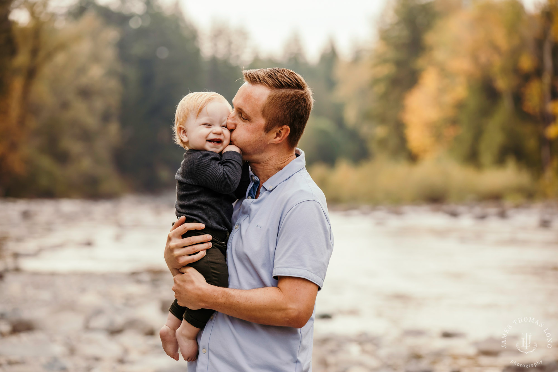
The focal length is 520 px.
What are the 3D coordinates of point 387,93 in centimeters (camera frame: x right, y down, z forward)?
(808, -689, 3872)

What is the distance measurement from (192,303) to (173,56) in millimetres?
48282

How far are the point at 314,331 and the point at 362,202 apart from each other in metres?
24.5

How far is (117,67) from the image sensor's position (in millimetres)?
40688

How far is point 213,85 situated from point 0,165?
33.4m

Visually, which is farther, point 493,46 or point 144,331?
point 493,46

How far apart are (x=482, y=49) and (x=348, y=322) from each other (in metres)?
24.9

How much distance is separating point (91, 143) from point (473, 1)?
84.5 ft

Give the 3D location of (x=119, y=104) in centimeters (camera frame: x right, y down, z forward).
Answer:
(-1262, -647, 4131)

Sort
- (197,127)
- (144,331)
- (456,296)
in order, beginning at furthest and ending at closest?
(456,296)
(144,331)
(197,127)

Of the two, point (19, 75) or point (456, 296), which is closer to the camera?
point (456, 296)

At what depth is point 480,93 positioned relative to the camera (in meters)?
28.5

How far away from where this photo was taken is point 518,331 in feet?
21.4

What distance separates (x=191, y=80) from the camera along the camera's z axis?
163 ft

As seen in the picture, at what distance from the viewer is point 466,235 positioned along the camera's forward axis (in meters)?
15.2

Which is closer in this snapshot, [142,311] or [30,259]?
[142,311]

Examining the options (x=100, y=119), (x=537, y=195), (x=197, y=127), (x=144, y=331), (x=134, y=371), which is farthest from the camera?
(x=100, y=119)

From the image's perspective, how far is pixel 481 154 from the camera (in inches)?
1120

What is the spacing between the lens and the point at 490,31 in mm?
27656

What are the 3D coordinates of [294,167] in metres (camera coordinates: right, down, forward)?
(0.06, -0.08, 2.14)

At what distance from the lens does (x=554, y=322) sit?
22.7 feet

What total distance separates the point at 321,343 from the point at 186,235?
4303 mm

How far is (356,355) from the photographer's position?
562 cm
